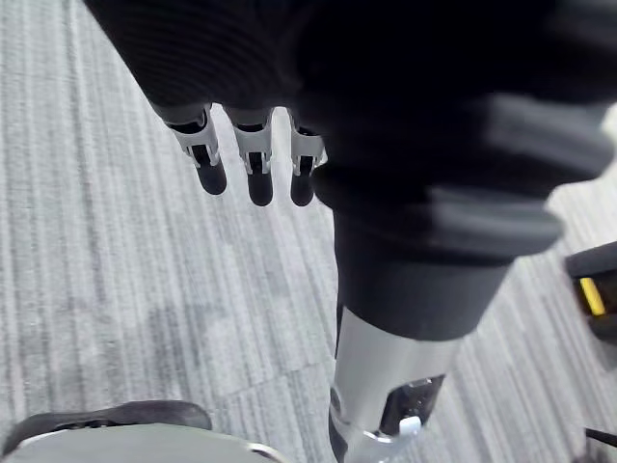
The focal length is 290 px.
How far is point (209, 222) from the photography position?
42.0 cm

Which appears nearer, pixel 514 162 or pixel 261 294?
pixel 514 162

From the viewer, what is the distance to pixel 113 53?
16.61 inches

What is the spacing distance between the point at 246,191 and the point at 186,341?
0.235 metres

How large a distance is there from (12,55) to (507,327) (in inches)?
40.68

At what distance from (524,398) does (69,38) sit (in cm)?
108.4

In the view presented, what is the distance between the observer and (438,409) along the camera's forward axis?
527 millimetres

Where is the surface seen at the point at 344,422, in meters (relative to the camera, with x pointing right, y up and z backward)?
(0.008, -0.050, -0.081)

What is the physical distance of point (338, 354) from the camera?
77 mm

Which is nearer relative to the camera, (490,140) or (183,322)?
(490,140)

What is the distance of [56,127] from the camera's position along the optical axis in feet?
1.183

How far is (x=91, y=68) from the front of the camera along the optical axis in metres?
0.400

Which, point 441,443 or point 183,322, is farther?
point 441,443

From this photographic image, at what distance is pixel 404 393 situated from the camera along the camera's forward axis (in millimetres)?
68

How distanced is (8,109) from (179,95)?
1.411ft

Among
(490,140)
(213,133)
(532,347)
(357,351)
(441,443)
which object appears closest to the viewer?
(490,140)

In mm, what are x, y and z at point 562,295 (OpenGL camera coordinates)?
(780, -170, -909)

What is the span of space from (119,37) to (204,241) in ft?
1.192

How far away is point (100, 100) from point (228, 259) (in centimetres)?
27.7

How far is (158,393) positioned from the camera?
13.07 inches

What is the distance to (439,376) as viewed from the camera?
68 mm

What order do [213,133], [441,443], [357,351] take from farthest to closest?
[441,443] > [213,133] > [357,351]

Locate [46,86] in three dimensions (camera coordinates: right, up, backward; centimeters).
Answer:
(-34.6, 20.0, -36.8)
